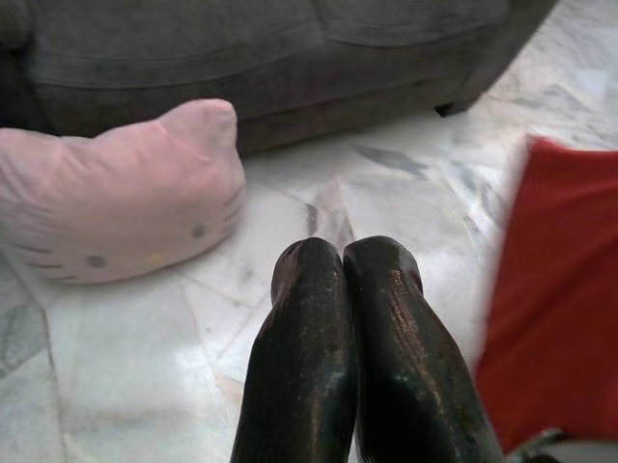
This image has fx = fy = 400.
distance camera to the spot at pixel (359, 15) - 76.9 centimeters
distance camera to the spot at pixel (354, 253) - 8.6 centimeters
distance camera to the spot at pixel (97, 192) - 62.1 centimeters
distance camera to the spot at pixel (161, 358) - 75.7 centimeters
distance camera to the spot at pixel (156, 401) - 71.5 centimeters
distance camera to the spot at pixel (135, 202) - 65.2 centimeters
